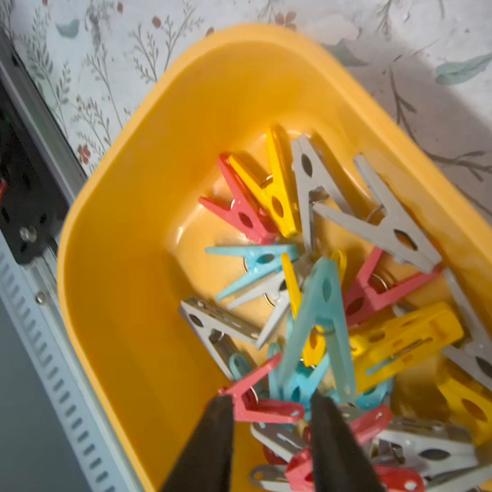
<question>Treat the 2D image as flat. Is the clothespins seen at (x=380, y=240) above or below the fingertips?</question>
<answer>above</answer>
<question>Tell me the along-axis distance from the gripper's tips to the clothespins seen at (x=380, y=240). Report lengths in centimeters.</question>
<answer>6.1 centimeters</answer>
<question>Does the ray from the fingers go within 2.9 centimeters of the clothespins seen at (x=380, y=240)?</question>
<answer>nope</answer>
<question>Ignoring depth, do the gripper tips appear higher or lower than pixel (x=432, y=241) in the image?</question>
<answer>lower</answer>
